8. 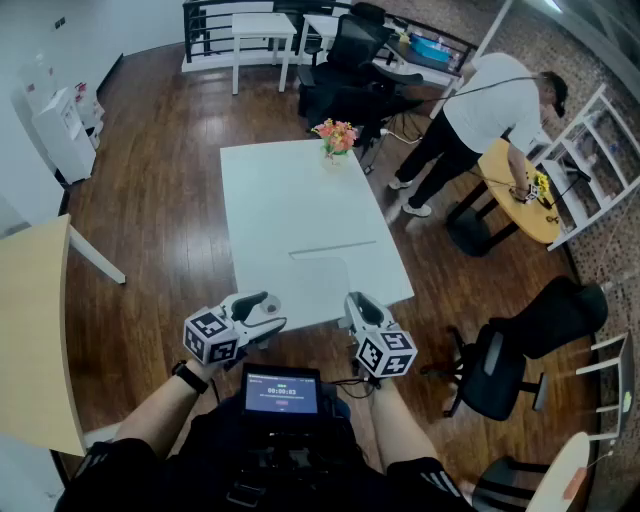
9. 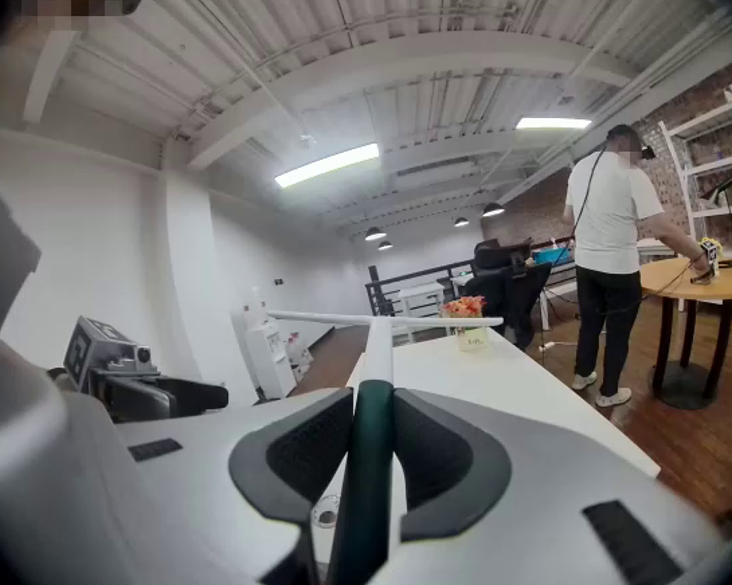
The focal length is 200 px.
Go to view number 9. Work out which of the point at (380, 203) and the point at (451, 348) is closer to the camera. The point at (451, 348) is closest.
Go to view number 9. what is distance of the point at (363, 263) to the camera 455 centimetres.
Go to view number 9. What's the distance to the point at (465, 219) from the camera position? About 413 centimetres from the camera.
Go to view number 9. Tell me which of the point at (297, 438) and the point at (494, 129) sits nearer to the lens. The point at (297, 438), by the look of it.
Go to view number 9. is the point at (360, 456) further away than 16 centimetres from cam no
